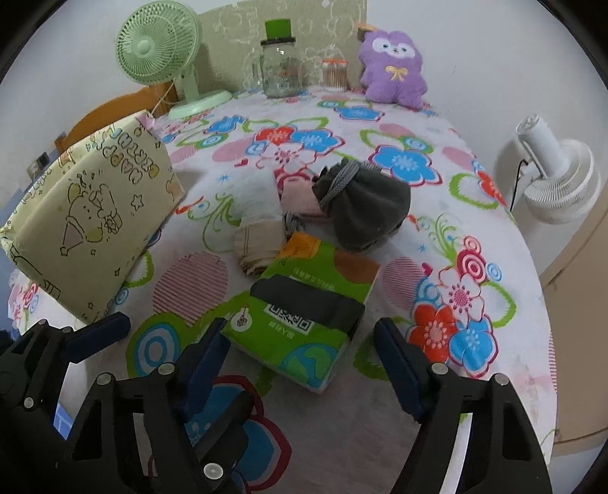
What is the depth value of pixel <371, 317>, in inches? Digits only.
4.9

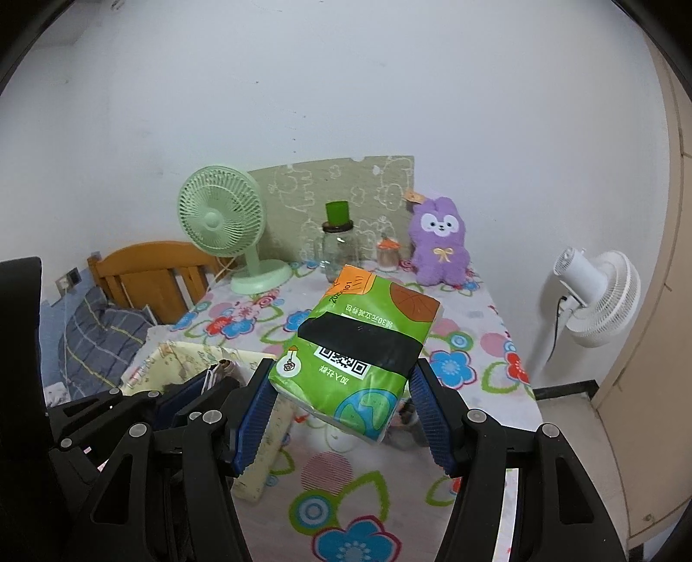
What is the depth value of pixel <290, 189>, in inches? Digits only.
26.3

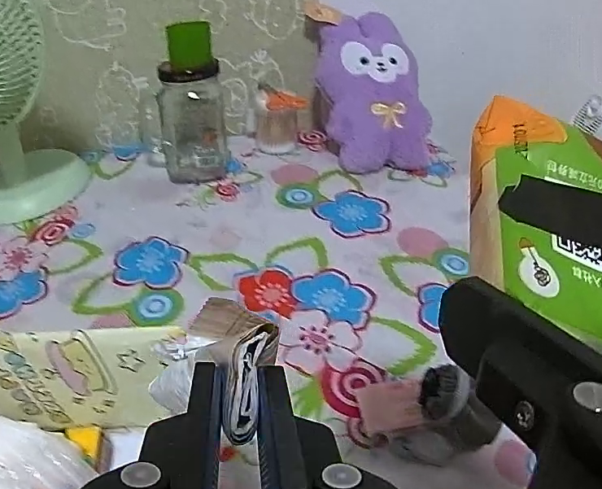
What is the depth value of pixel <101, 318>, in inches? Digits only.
15.6

